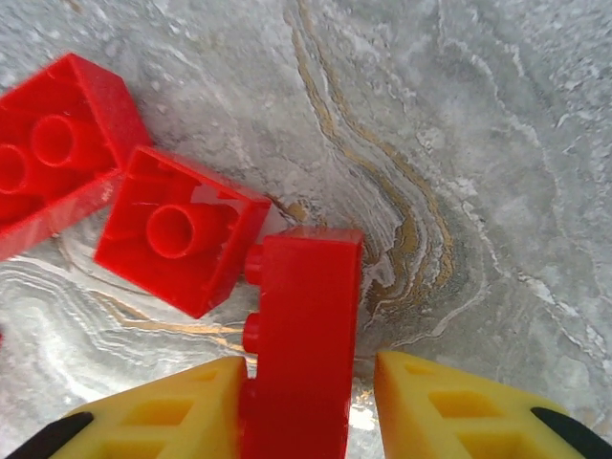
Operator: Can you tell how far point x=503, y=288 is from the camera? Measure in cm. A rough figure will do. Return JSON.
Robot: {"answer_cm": 10}
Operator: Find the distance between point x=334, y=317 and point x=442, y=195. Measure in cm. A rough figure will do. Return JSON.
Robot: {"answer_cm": 5}
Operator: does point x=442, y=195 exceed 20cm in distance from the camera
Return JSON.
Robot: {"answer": false}
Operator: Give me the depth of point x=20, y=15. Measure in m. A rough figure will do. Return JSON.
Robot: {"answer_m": 0.12}
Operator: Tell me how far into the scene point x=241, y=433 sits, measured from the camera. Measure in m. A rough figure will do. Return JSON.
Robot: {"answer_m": 0.09}
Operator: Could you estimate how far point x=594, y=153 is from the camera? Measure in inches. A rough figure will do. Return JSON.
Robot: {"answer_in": 4}
